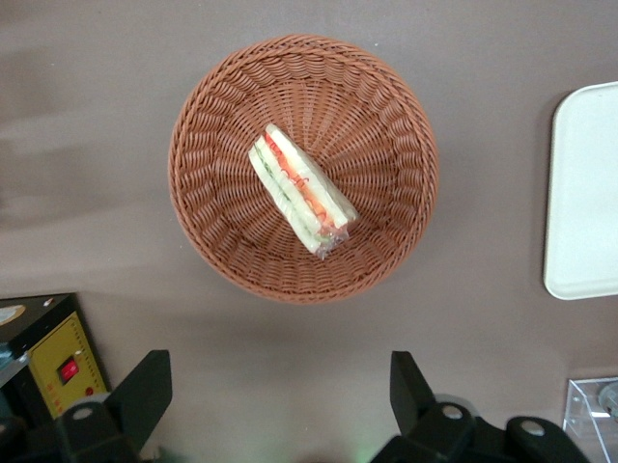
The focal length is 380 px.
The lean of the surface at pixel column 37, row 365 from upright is 0 degrees.
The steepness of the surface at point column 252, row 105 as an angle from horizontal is 5 degrees.
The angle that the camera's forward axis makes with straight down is 20 degrees.
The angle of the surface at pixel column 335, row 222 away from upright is 66 degrees.
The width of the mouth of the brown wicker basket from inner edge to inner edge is 272 mm.
